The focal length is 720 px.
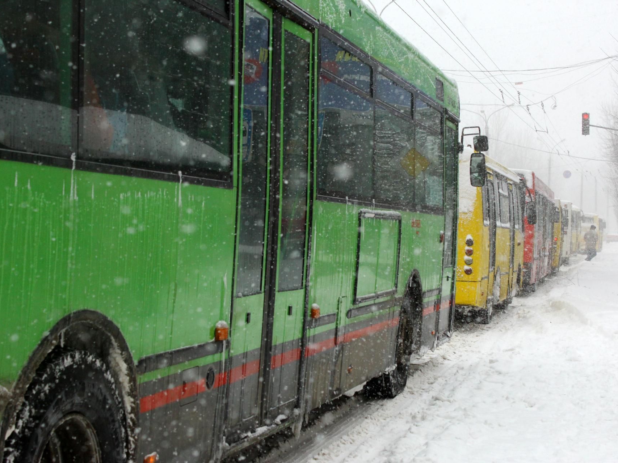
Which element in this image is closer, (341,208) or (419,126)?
(341,208)

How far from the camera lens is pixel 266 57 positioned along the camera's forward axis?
15.2ft

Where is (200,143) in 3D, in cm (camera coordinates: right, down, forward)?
(-58, -47, 384)

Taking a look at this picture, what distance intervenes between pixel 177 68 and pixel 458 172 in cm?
785

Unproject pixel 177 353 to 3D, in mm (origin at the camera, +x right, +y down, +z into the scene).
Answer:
(-670, 622, 3678)

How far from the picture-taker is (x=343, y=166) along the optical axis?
589 centimetres

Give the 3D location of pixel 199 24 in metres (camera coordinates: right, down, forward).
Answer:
(-0.58, -1.10, 3.84)

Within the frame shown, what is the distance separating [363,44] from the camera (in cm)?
629

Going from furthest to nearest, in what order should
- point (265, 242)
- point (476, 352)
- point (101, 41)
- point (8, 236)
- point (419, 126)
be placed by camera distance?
point (476, 352) > point (419, 126) > point (265, 242) > point (101, 41) > point (8, 236)

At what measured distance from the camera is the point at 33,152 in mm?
2656

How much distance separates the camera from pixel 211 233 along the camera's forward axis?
392cm

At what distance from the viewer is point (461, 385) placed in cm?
857

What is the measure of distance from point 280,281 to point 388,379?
3.37m

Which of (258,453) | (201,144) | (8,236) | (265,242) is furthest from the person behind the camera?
(258,453)

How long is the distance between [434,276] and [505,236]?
7744 mm

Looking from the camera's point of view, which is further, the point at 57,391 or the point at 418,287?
the point at 418,287

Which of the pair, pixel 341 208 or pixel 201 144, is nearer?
pixel 201 144

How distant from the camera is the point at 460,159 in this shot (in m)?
13.5

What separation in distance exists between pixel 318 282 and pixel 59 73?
2.99 meters

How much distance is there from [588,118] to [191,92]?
28.6 m

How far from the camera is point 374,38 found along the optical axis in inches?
259

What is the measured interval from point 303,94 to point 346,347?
2.26m

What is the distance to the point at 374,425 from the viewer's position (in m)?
6.72
